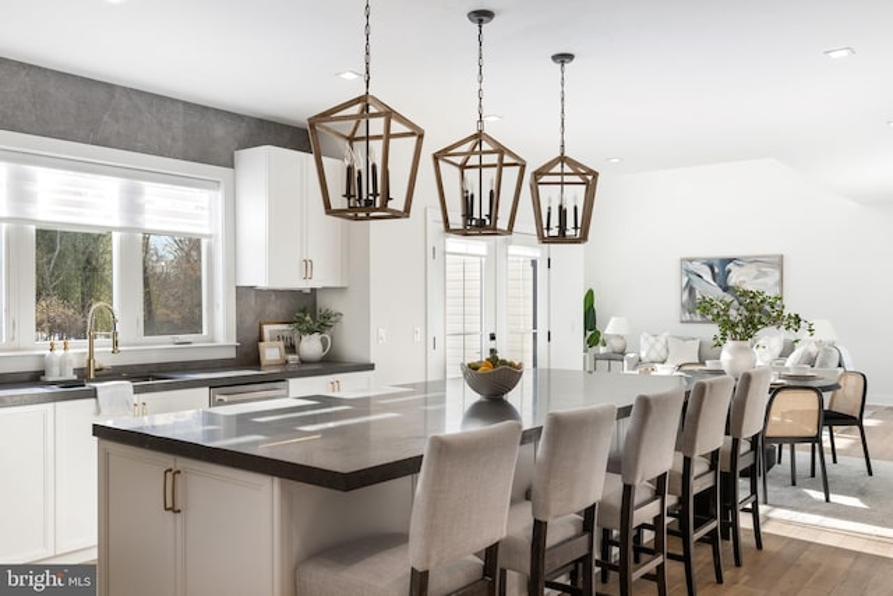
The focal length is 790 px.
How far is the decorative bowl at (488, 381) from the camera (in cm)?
337.1
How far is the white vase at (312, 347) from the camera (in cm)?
566.4
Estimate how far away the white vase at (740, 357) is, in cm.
504.3
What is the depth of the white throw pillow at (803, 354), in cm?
836.7
